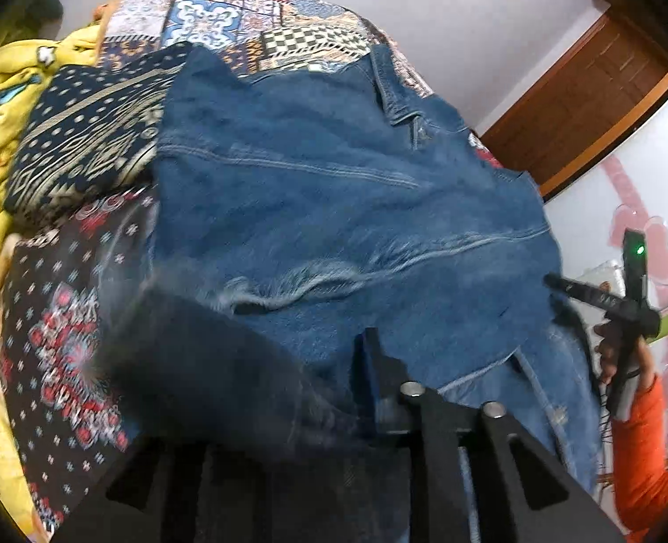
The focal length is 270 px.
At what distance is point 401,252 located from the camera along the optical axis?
15.6cm

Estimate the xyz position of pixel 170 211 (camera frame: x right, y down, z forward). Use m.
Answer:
(-0.085, -0.031, 0.120)

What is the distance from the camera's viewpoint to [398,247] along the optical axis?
157 millimetres

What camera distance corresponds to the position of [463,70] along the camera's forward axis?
1287 mm

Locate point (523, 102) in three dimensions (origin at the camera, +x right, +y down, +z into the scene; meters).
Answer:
(1.436, -1.287, 1.384)

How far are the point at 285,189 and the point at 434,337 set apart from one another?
0.119m

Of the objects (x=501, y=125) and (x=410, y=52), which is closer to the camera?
(x=410, y=52)

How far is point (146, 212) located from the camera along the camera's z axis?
0.473 feet

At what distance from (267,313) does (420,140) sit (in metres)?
0.240

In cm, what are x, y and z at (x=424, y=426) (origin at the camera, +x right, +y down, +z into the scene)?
(2.4, 4.1, 6.0)

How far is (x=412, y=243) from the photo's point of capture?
0.164 metres

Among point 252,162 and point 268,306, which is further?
point 252,162

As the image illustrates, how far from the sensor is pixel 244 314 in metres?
0.115

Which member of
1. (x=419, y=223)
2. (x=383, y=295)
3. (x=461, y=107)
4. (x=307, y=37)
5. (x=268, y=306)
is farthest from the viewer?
(x=461, y=107)

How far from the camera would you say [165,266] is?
11.4 centimetres

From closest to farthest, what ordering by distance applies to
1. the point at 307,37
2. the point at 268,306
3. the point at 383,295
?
the point at 268,306
the point at 383,295
the point at 307,37

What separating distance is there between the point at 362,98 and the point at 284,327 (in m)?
0.229

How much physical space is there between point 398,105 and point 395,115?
0.043 feet

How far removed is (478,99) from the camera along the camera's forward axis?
5.078 feet

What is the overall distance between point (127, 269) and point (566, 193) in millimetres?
1441

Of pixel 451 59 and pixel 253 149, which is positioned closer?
pixel 253 149

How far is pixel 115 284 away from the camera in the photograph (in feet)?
0.390

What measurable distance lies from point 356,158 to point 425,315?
127 millimetres
